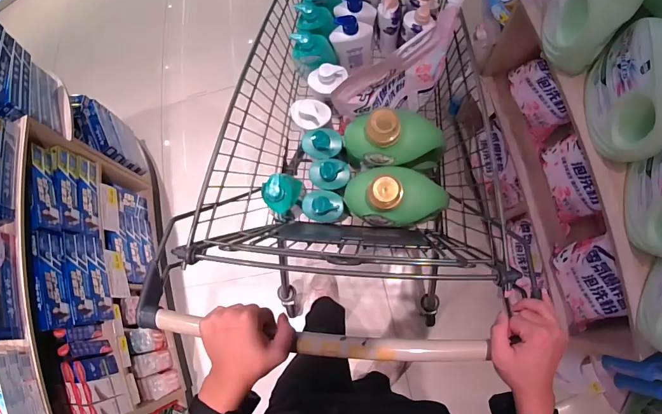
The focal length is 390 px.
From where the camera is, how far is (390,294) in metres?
1.391

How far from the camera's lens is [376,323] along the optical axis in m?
1.374

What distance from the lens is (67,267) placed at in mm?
846

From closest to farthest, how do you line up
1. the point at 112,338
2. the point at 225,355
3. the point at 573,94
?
1. the point at 225,355
2. the point at 573,94
3. the point at 112,338

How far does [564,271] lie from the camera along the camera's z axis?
827 mm

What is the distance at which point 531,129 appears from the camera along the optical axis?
947 mm

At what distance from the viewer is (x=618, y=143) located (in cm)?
53.9

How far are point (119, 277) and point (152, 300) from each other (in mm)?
750

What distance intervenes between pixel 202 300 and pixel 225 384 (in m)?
1.155

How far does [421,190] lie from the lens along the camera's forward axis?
27.70 inches

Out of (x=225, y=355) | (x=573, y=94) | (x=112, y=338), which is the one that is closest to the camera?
(x=225, y=355)

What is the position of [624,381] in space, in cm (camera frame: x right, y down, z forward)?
(67.9, 43.9, 66.8)

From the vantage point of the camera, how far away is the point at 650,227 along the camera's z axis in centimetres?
50.3

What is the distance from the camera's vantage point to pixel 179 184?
157.5 centimetres

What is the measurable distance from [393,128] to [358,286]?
852 mm

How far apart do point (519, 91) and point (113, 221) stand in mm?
1287

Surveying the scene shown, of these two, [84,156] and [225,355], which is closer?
[225,355]

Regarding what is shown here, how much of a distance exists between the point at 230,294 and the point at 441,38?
111.8 centimetres

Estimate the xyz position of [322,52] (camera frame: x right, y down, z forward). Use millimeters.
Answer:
(-24, -346, 833)

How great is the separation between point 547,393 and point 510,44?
81.0cm

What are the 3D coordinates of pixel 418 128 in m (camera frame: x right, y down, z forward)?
(0.165, -0.149, 0.719)
